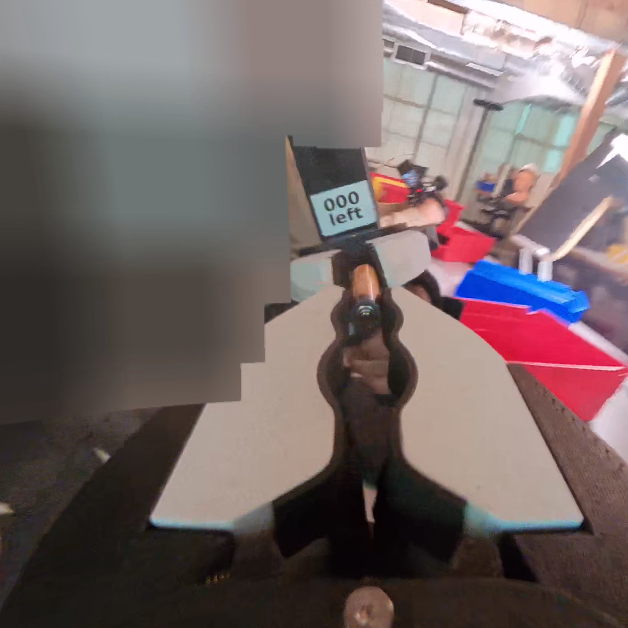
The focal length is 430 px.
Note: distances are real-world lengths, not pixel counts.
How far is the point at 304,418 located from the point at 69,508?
38mm

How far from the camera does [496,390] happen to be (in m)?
0.08

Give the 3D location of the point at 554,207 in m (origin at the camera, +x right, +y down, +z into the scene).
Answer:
(0.793, -0.347, 1.301)

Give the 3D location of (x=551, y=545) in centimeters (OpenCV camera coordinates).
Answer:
(3.4, 3.3, 5.6)

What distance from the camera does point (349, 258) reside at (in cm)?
23.9

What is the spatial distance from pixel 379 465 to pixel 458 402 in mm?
357

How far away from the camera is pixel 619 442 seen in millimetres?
567

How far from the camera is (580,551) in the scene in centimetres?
5.5

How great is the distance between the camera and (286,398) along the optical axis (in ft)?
0.28

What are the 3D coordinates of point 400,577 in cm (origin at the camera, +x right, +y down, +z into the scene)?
(6.8, 20.0, 31.6)

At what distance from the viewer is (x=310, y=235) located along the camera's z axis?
0.96 metres

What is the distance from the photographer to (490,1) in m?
4.08

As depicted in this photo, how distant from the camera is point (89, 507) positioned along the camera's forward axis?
0.229 feet

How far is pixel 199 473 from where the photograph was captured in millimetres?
73

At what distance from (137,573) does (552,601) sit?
5.3 cm
